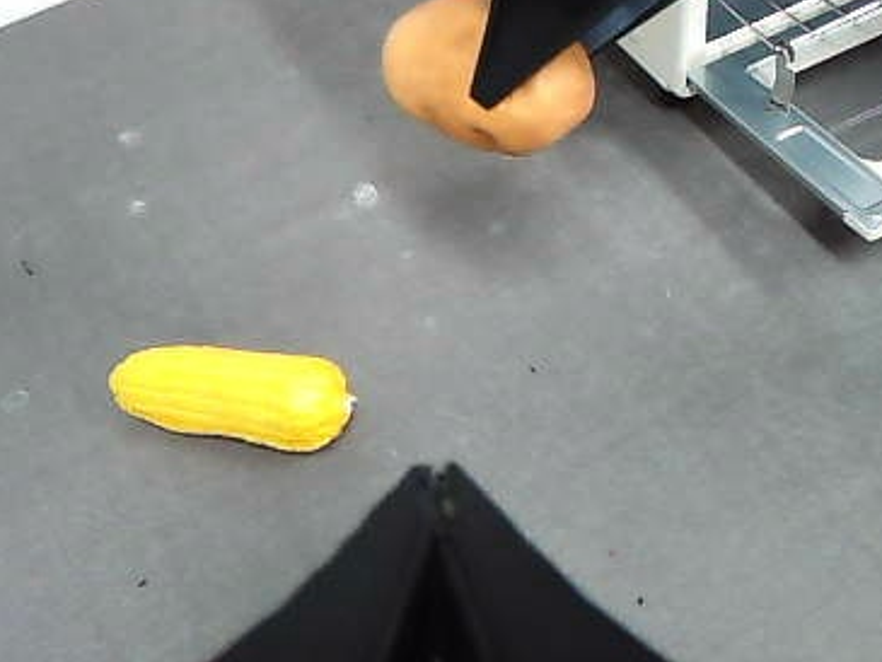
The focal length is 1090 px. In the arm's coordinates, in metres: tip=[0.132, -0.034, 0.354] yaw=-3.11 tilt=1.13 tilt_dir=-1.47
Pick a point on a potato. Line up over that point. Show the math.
Potato: at (465, 71)
Going straight down, the gripper lands: below the image
Offset right in the image ≈ -0.012 m
Offset up in the image ≈ 0.331 m
Image right, in the arm's axes = (cos(yaw), sin(yaw)) = (cos(-3.11), sin(-3.11)) = (-1.000, -0.032)
Image up, in the arm's axes = (-sin(yaw), cos(yaw)) = (0.032, -1.000)
Move = offset right * image right + offset up * image up = -0.012 * (-1.000, -0.032) + 0.331 * (0.032, -1.000) = (0.023, -0.331) m
Target = tip + move = (0.132, -0.034) + (0.023, -0.331) = (0.155, -0.365) m
Length of the move = sqrt(0.023^2 + (-0.331)^2) = 0.332 m
Lined up already (within 0.02 m)? 0.332 >= 0.02, so no
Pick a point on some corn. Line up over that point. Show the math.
Corn: at (235, 395)
Going straight down, the gripper lands: below the image
Offset right in the image ≈ -0.145 m
Offset up in the image ≈ 0.271 m
Image right, in the arm's axes = (cos(yaw), sin(yaw)) = (cos(-3.11), sin(-3.11)) = (-1.000, -0.032)
Image up, in the arm's axes = (-sin(yaw), cos(yaw)) = (0.032, -1.000)
Move = offset right * image right + offset up * image up = -0.145 * (-1.000, -0.032) + 0.271 * (0.032, -1.000) = (0.154, -0.266) m
Target = tip + move = (0.132, -0.034) + (0.154, -0.266) = (0.286, -0.300) m
Length of the move = sqrt(0.154^2 + (-0.266)^2) = 0.307 m
Lined up already (within 0.02 m)? 0.307 >= 0.02, so no
